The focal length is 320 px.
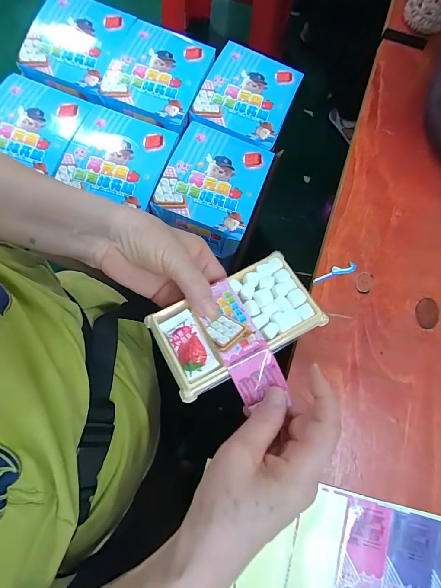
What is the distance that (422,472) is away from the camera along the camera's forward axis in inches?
11.54

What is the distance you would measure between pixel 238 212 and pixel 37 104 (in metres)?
0.358

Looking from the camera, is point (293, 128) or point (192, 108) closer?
point (192, 108)

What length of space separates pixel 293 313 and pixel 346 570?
0.719 feet

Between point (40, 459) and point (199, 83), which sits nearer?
point (40, 459)

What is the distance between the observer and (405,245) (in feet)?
1.112

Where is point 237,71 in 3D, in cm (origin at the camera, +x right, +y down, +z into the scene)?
(2.8, -36.8, 53.3)

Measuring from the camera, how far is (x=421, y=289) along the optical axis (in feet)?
1.079

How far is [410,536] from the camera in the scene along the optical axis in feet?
0.919

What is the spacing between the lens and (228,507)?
0.636 ft

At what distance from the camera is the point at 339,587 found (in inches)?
10.52

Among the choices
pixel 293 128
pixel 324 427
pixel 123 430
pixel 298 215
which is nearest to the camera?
pixel 324 427

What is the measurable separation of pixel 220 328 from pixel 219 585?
16.1 cm

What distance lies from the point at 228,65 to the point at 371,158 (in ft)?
1.067

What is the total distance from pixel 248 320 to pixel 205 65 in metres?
0.481

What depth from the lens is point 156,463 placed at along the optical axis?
550 millimetres

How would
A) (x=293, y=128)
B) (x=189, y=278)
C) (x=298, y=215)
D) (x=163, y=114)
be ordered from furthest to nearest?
(x=293, y=128), (x=298, y=215), (x=163, y=114), (x=189, y=278)

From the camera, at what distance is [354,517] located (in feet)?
0.916

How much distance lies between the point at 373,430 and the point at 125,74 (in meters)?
0.604

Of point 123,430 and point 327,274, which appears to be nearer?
point 123,430

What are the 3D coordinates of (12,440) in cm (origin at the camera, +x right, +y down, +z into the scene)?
(-12.8, 9.0, 19.9)

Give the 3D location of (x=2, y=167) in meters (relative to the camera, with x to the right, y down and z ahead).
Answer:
(-0.178, -0.104, 0.264)

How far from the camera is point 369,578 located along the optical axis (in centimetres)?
27.0
